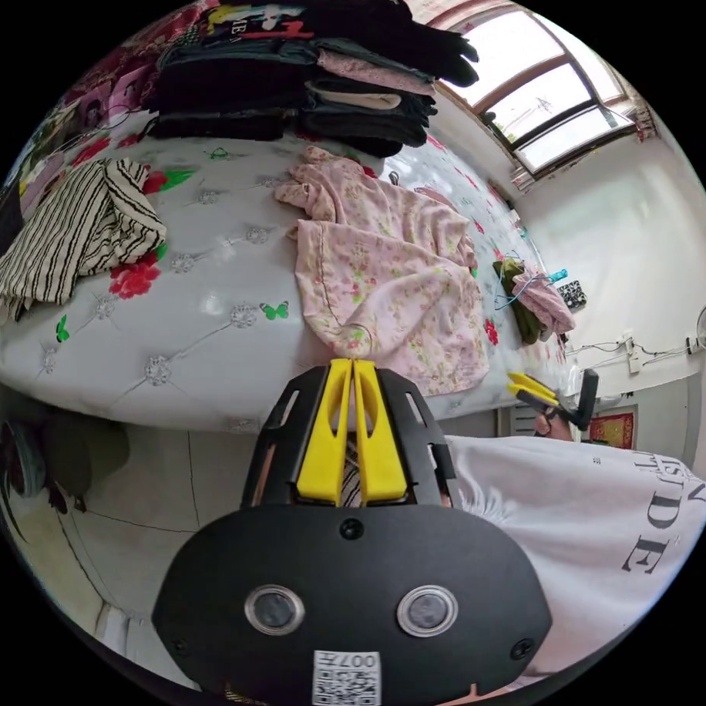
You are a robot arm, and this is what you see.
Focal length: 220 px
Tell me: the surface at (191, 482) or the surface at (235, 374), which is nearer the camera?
the surface at (235, 374)
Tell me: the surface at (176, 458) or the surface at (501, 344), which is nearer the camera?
the surface at (501, 344)
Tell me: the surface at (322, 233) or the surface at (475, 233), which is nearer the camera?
the surface at (322, 233)
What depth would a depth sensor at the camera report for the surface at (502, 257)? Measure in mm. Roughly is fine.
898 millimetres
